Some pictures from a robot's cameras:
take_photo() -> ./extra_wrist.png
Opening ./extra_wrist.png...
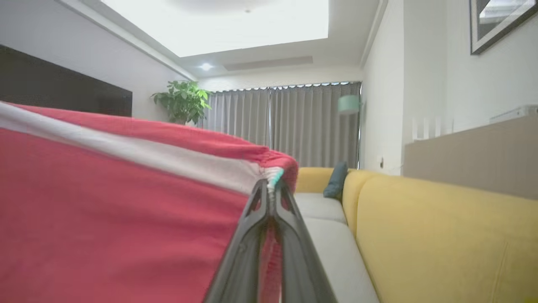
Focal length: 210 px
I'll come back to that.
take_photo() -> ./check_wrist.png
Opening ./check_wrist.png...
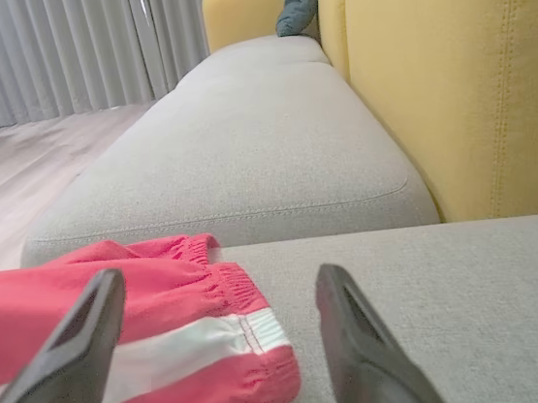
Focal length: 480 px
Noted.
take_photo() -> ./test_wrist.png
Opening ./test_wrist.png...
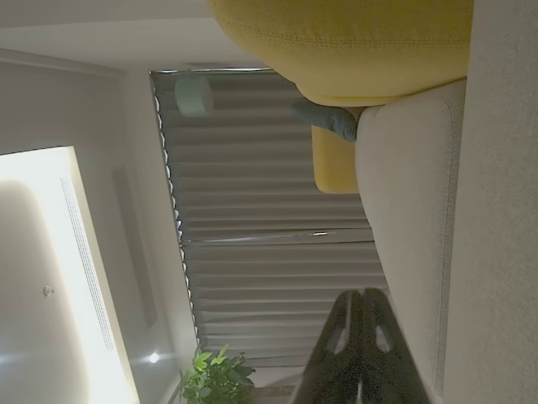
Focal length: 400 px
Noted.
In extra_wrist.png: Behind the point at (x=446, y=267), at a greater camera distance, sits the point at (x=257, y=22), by 7 feet.
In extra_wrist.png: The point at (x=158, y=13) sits 8 feet from the camera.
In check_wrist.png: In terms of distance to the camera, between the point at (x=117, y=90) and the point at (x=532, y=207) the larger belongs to the point at (x=117, y=90).
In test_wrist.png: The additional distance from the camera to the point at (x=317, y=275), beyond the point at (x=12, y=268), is 5 feet.
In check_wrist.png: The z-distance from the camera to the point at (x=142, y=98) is 13 feet.
